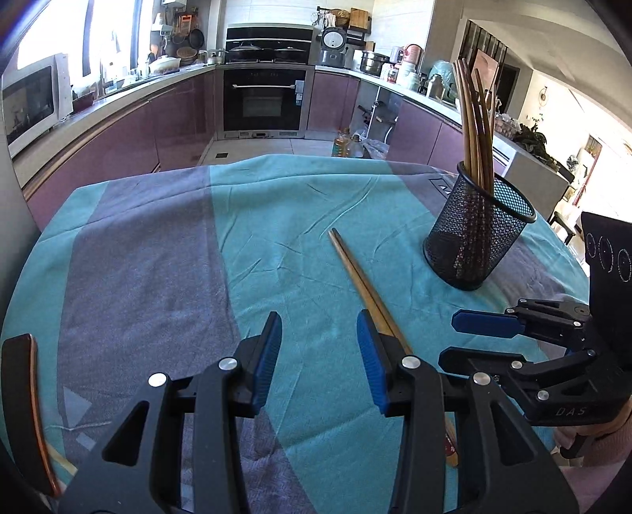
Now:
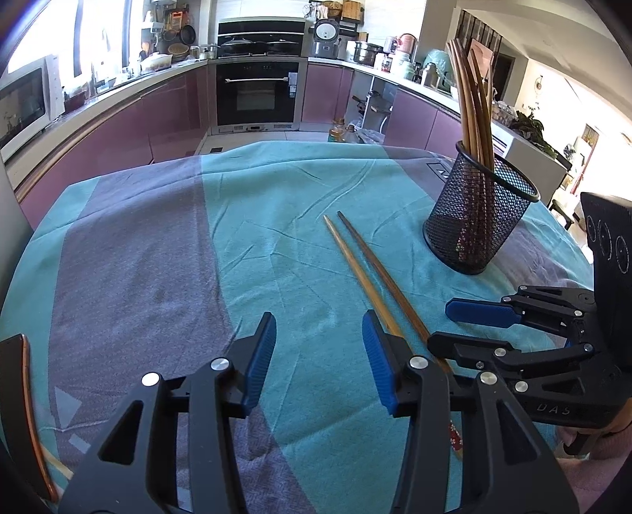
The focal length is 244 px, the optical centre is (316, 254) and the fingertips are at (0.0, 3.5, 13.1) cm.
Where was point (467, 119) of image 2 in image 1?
[468, 139]
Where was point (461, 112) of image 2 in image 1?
[463, 130]
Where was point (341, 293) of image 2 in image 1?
[343, 307]
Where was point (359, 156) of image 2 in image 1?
[363, 172]
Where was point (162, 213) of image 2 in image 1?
[171, 223]
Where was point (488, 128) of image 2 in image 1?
[489, 147]
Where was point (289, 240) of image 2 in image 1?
[295, 255]
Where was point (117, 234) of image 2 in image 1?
[127, 242]
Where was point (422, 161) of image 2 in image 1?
[425, 176]
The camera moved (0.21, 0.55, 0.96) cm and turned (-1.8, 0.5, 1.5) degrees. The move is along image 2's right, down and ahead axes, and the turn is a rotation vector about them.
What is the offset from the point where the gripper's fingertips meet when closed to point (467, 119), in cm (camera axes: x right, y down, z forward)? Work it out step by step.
Match in image 1: (468, 139)
Lens distortion: too large to triangulate
Depth by eye ≈ 14.2 cm
Right of the camera ≈ 11.8 cm
Down from the camera ≈ -10.6 cm
Offset = (right, down, depth) - fingertips = (11.8, -10.6, 14.2) - (0.0, 3.5, 13.1) = (11.8, -14.1, 1.1) cm
Between the fingers? no
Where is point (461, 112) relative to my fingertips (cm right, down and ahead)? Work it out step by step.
Match in image 1: (463, 130)
Lens distortion: too large to triangulate
Depth by eye ≈ 14.3 cm
Right of the camera ≈ 11.4 cm
Down from the camera ≈ -11.2 cm
Offset = (right, down, depth) - fingertips = (11.4, -11.2, 14.3) - (0.0, 3.5, 13.1) = (11.4, -14.7, 1.2) cm
Between the fingers? no
